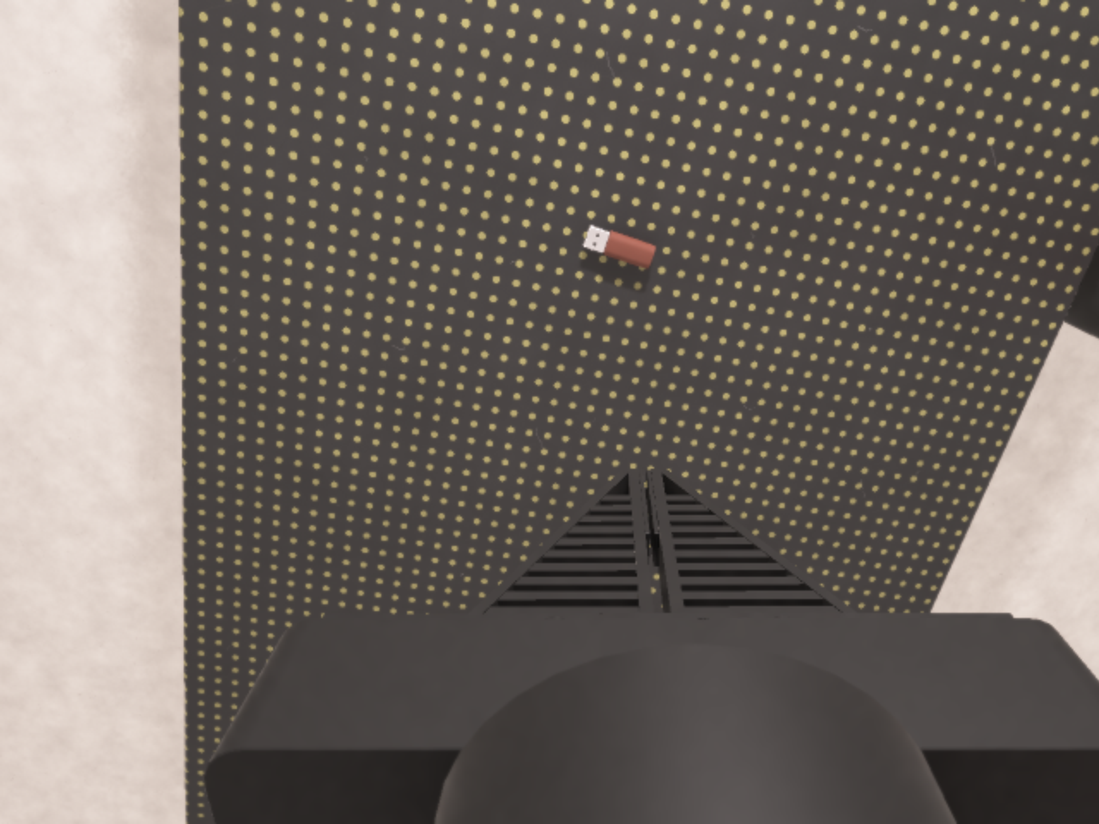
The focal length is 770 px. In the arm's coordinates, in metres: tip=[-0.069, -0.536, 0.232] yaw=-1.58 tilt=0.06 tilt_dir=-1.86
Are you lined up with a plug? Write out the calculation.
Plug: at (620, 246)
Where the gripper would land: (590, 239)
Error right in the picture ≈ 0.017 m
Error up in the picture ≈ -0.003 m
Picture right, in the arm's axes = (cos(yaw), sin(yaw)) = (cos(-1.58), sin(-1.58)) = (-0.009, -1.000)
Picture up, in the arm's axes = (-sin(yaw), cos(yaw)) = (1.000, -0.009)
Move = error right × picture right + error up × picture up = 0.017 × (-0.009, -1.000) + (-0.003) × (1.000, -0.009) = (-0.003, -0.017) m
Target = tip + move = (-0.069, -0.536) + (-0.003, -0.017) = (-0.072, -0.553) m
Length of the move = √((-0.003)² + (-0.017)²) = 0.017 m
Lined up (within 0.02 m)? 0.017 < 0.02, so yes
